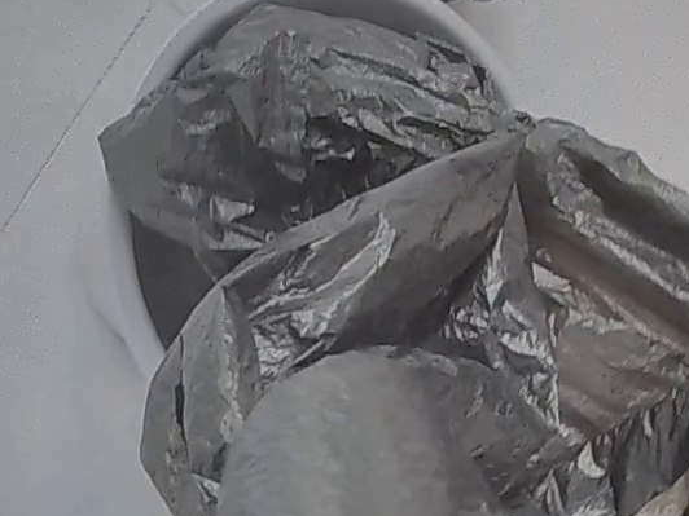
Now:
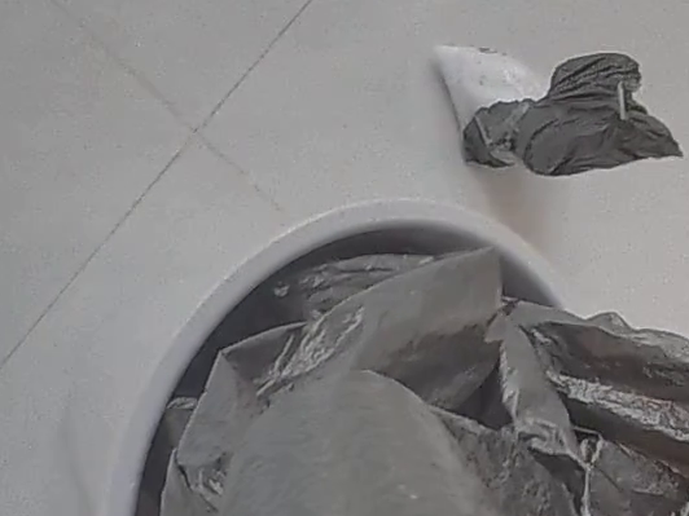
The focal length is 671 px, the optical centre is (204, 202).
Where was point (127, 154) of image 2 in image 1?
[99, 20]
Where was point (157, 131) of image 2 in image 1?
out of view
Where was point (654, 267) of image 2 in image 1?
[609, 90]
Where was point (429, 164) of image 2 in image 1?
hidden
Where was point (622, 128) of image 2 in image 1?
out of view
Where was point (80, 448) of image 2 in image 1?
[92, 283]
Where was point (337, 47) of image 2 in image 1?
out of view
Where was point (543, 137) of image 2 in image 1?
out of view
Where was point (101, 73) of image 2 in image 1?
out of view
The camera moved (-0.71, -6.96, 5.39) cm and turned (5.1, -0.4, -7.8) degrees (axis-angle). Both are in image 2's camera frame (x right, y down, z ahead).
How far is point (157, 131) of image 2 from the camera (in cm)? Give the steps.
Match in image 1: out of view, so can't triangulate
Estimated depth ≈ 45.6 cm
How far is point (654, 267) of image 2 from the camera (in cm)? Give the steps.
Match in image 1: (609, 90)
Lens distortion: too large to triangulate
Estimated depth ≈ 61.6 cm
